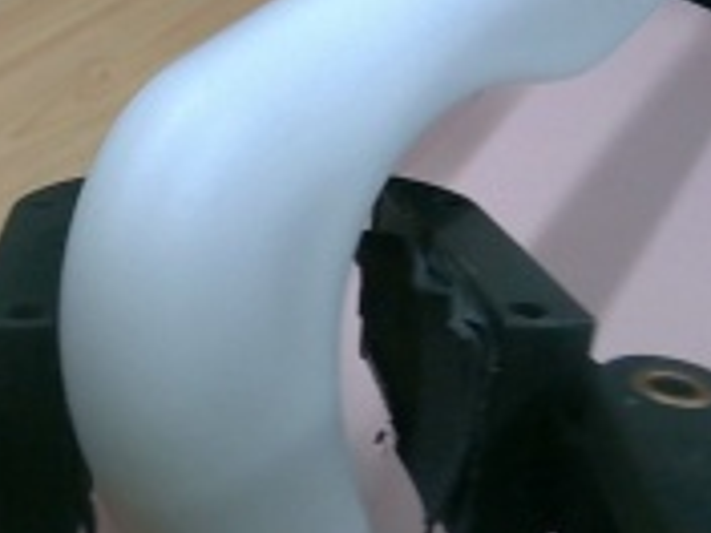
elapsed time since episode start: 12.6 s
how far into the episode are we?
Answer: 12.6 s
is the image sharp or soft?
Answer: Soft and a bit blurry
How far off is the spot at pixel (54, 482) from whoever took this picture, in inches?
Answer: 3.2
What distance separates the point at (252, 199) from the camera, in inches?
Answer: 2.9
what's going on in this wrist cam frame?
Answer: A smooth, curved, pale bluish-white object fills much of the view and sits between two black gripper fingers. Behind it is a plain pinkish surface with a shadow band across it, and light wood grain shows at the top left. The inner face of the right finger looks rough or torn.
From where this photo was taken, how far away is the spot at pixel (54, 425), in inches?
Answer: 3.1
